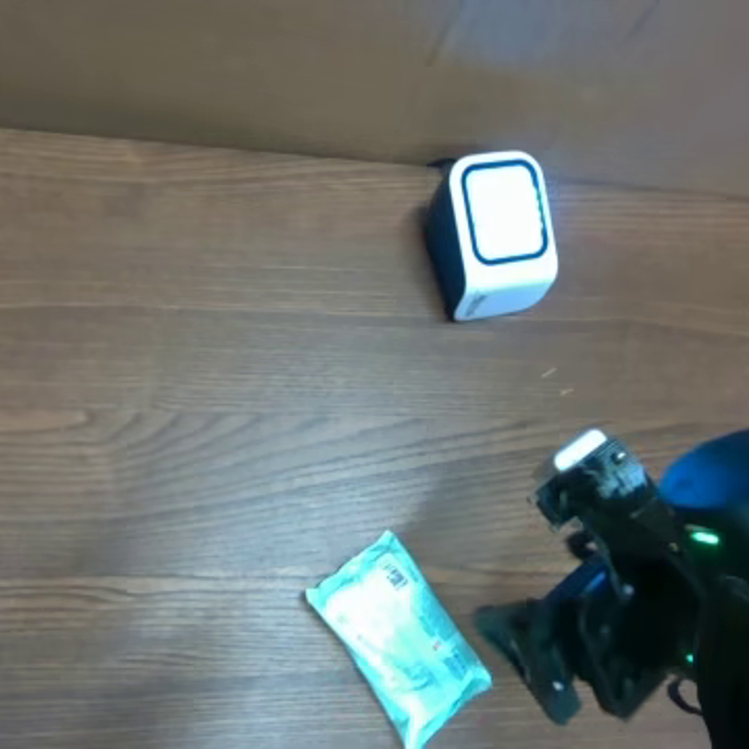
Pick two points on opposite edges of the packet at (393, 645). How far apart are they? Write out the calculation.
Real size ~ 7.7 cm
Edge pixels: (360, 668), (444, 611)
Size in pixels = sqrt((444 - 360)**2 + (668 - 611)**2) = 102 px
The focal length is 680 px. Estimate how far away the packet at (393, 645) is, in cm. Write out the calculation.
Depth = focal length * real size / size in pixels = 680 * 7.7 / 102 = 51.3 cm
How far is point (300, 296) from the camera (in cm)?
58.8
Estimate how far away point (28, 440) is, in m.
0.501
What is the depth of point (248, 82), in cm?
56.1
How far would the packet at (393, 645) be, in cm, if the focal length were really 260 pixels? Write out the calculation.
Depth = focal length * real size / size in pixels = 260 * 7.7 / 102 = 19.6 cm
